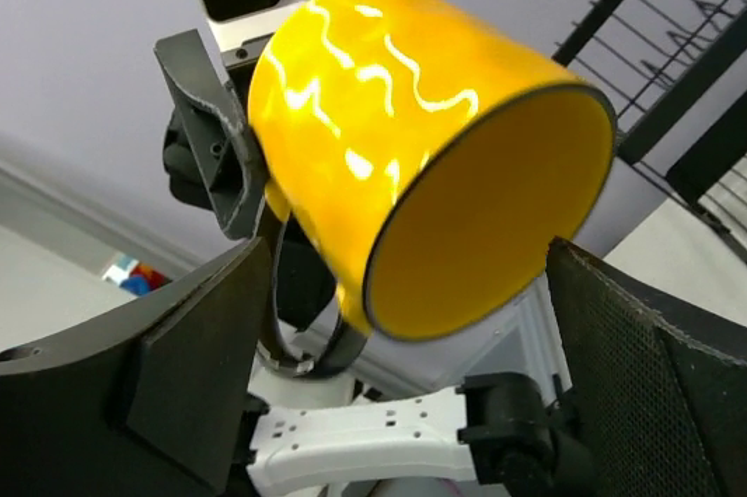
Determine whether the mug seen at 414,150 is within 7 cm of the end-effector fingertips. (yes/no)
yes
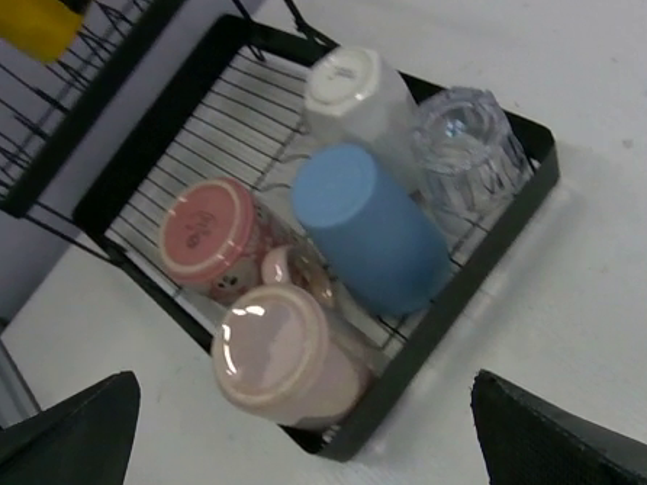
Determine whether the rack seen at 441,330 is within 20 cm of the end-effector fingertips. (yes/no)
no
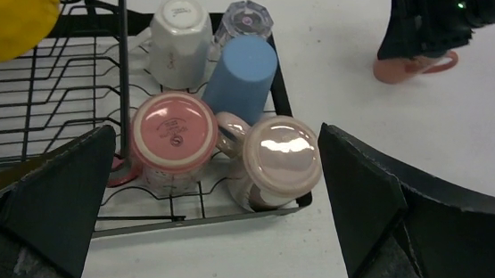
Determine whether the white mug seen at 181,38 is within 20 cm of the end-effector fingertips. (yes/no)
no
